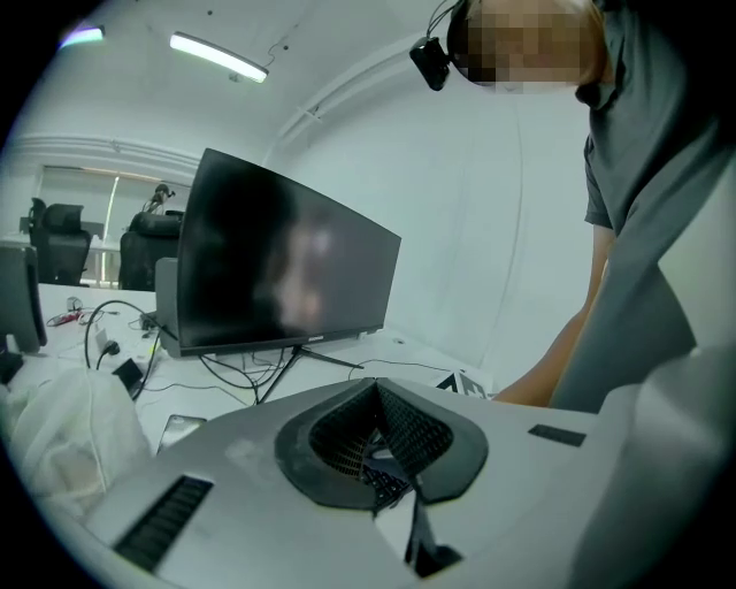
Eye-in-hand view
What's the 3D distance the spot at pixel (235, 381) to the spot at pixel (298, 275)?
A: 53.6 centimetres B: 97.9 centimetres C: 16.1 centimetres D: 29.4 centimetres
D
The spot at pixel (298, 275) is how far from the camera?
A: 35.4 centimetres B: 75.9 centimetres C: 162.6 centimetres D: 348.5 centimetres
A
Depth to the spot at pixel (489, 261), please.
A: 67.0 centimetres B: 35.9 centimetres
A
Let me check the distance from the spot at pixel (386, 198) to the spot at pixel (512, 327).
A: 67.9 centimetres B: 100.9 centimetres
B
How far off is the spot at pixel (304, 255) from whoever took this picture?
A: 35.1 centimetres B: 18.7 centimetres
A
